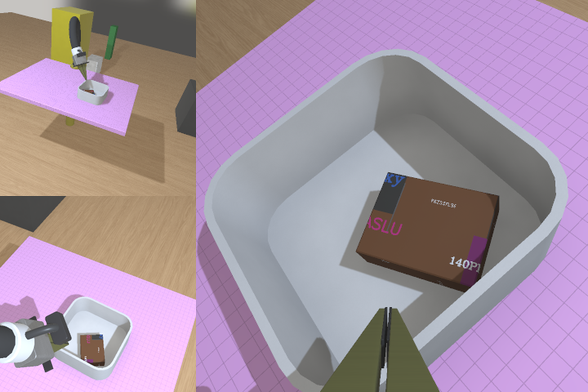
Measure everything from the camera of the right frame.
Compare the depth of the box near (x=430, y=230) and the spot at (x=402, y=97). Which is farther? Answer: the spot at (x=402, y=97)
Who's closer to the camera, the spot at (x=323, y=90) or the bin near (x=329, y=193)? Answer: the spot at (x=323, y=90)
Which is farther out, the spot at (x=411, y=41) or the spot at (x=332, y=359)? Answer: the spot at (x=411, y=41)
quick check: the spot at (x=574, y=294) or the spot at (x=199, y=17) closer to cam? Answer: the spot at (x=574, y=294)
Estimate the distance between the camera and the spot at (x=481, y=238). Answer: 211 millimetres
